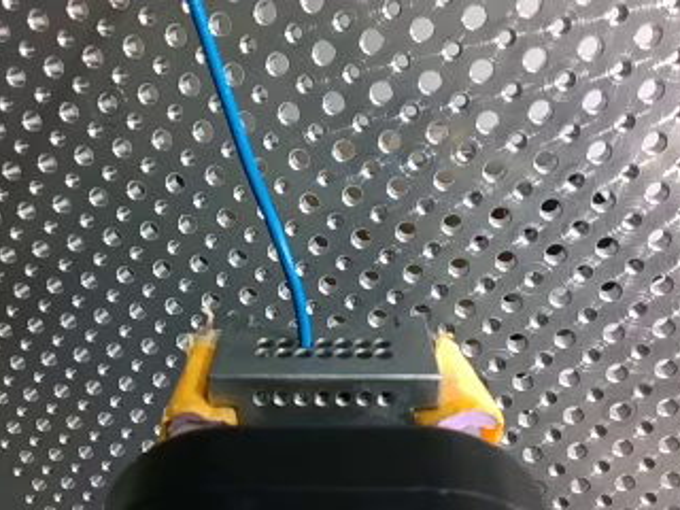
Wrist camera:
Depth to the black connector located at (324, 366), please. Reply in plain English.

In this image, the depth of the black connector located at (324, 366) is roughly 4.5 inches.

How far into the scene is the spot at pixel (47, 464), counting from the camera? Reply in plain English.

From the viewpoint of this photo, the spot at pixel (47, 464) is 14.3 inches away.

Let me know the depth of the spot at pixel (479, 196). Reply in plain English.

The spot at pixel (479, 196) sits 10.8 inches from the camera.

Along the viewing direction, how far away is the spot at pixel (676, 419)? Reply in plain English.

The z-distance from the camera to the spot at pixel (676, 419) is 11.6 inches.

